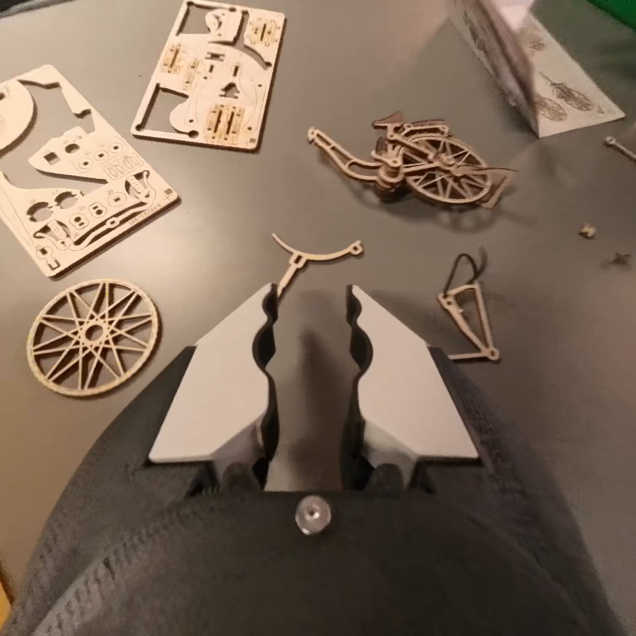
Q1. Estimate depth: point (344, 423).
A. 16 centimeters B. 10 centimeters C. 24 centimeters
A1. A

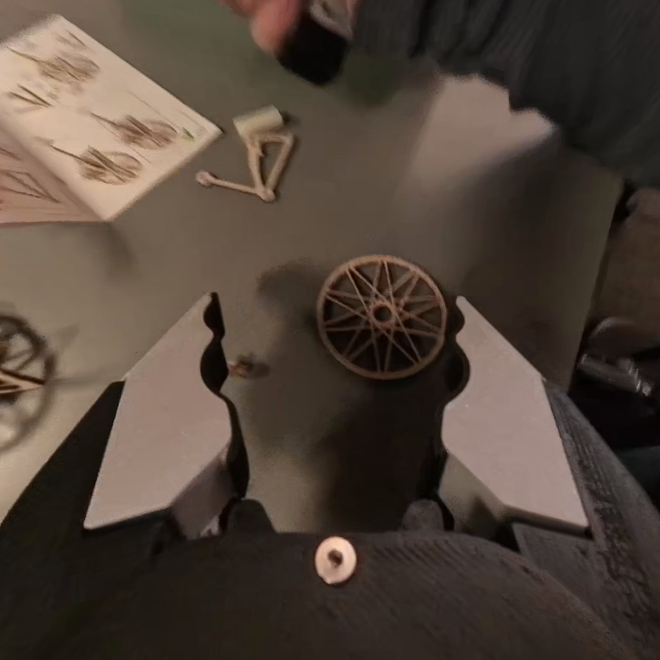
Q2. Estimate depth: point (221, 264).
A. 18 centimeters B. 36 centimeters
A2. A

